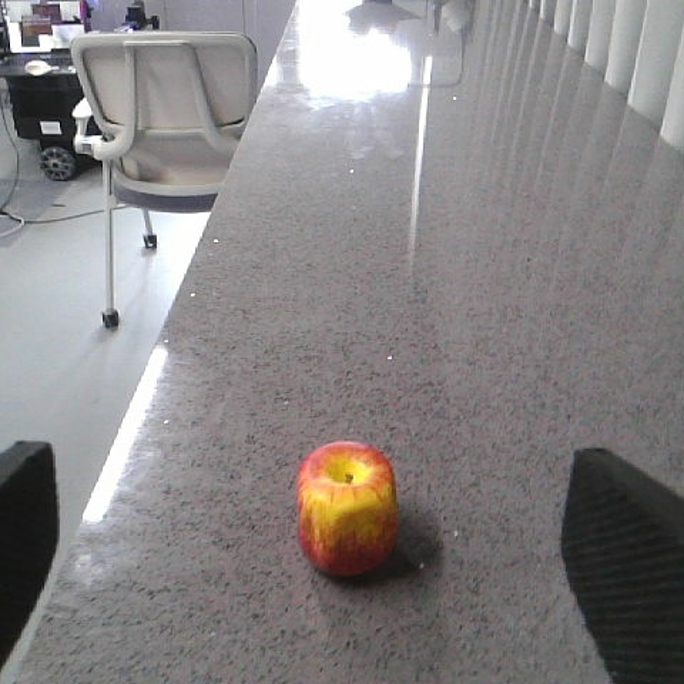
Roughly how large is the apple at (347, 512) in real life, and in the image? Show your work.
Actual span ≈ 8.0 cm
Edge pixels: (344, 442), (351, 574)
Span in the image = sqrt((351 - 344)^2 + (574 - 442)^2) = 132 px
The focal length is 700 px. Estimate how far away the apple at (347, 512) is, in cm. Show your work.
Depth = focal length * actual span / span in the image = 700 * 8.0 / 132 = 42.4 cm
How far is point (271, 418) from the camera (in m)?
0.572
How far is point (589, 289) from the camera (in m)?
0.736
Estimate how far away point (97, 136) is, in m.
1.998
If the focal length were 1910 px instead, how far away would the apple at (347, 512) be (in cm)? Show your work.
Depth = focal length * actual span / span in the image = 1910 * 8.0 / 132 = 115.8 cm
